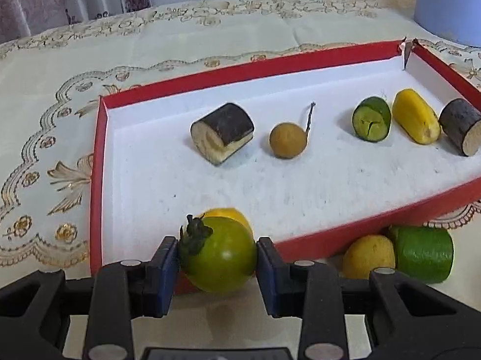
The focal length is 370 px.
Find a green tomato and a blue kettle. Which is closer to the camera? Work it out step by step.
Green tomato: pixel (218, 252), depth ≈ 13.5 cm
Blue kettle: pixel (465, 4), depth ≈ 38.8 cm
Compare the depths: 13.5 < 38.8
Answer: green tomato
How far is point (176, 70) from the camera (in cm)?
40.7
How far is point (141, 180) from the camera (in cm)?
27.6
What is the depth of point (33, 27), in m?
0.90
